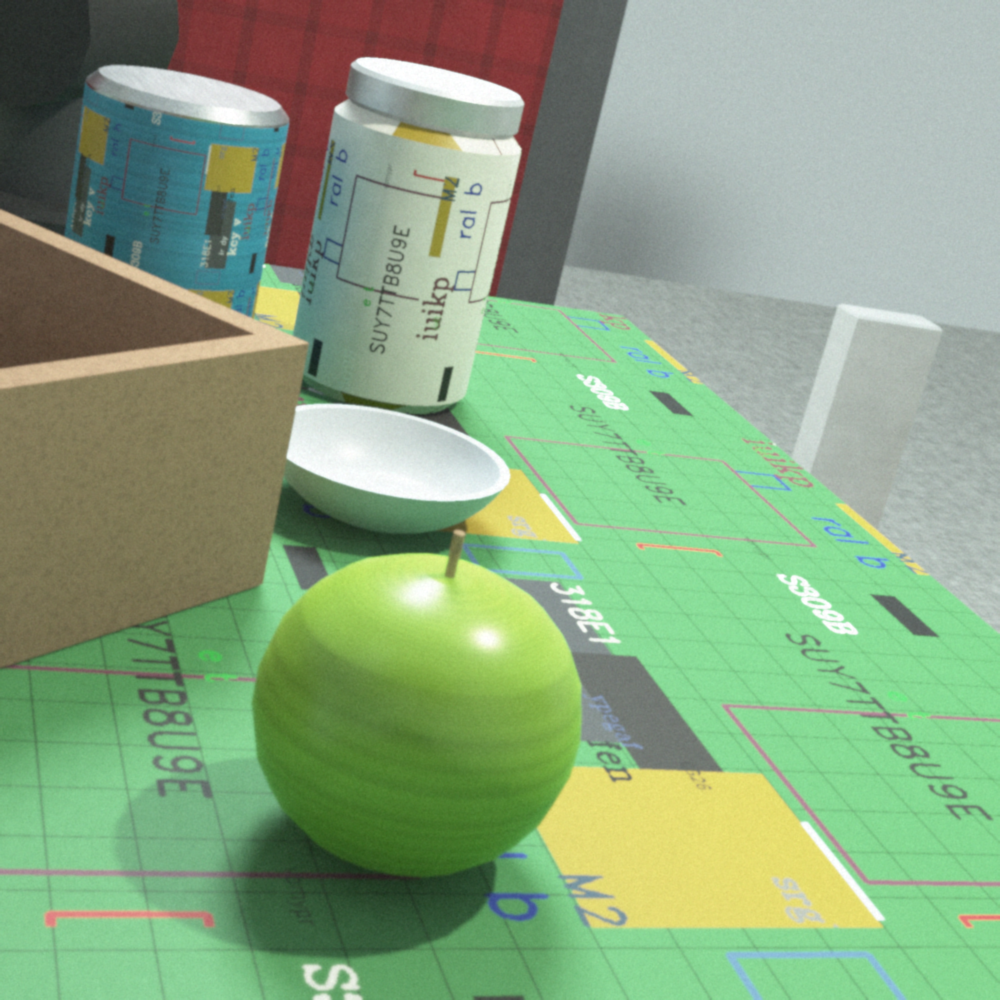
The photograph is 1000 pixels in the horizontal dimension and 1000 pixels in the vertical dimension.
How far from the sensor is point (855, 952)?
380mm

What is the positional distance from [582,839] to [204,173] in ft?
0.977

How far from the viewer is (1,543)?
39.5 cm

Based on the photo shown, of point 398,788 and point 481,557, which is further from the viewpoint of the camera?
point 481,557

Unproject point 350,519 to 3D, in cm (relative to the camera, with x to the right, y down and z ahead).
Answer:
(-4.8, 0.6, 53.6)

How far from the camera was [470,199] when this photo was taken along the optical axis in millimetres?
638

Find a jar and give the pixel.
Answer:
[406, 235]

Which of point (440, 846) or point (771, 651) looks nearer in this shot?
point (440, 846)

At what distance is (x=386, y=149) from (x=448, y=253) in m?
0.046

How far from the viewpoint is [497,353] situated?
0.787 m

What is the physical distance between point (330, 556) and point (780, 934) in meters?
0.201

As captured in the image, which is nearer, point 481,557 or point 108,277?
point 108,277

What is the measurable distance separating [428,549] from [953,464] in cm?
394.2

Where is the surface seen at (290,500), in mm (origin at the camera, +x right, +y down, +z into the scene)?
(-70, 0, 557)

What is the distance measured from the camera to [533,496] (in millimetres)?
614

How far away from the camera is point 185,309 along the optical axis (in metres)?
0.473

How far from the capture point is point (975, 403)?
499.0 centimetres

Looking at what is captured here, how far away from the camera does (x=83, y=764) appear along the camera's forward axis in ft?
1.248
